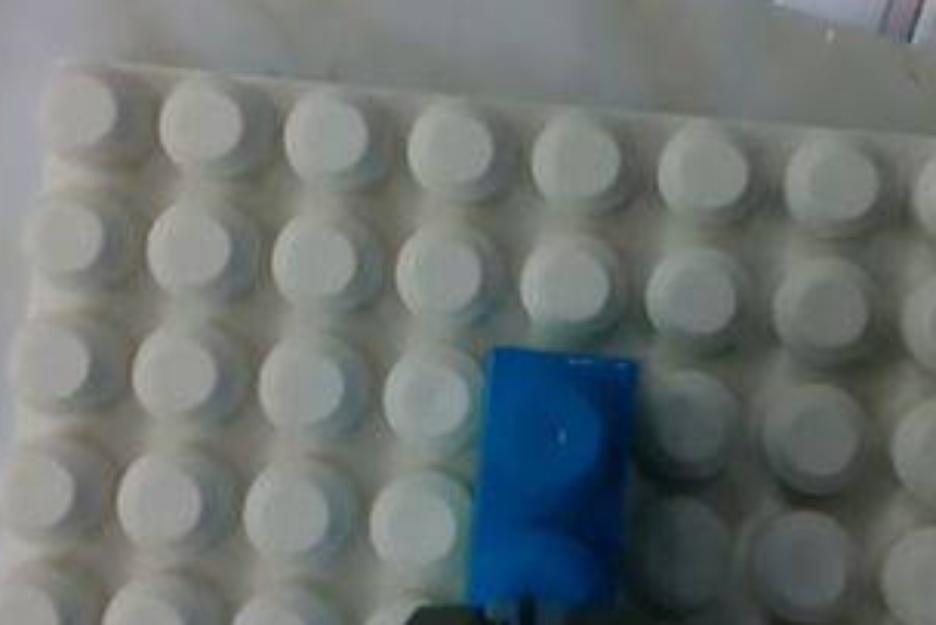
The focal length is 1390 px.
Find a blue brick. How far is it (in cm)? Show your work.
Location: (555, 392)
Edges: (479, 475), (623, 488)
Span in pixels = √((623 - 479)² + (488 - 475)²) = 145 px
Real span ≈ 3.0 cm
Depth = focal length · real span / span in pixels = 1390 · 3.0 / 145 = 28.8 cm
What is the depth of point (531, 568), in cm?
27.7
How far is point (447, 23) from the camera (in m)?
0.389
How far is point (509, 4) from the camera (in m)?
0.389
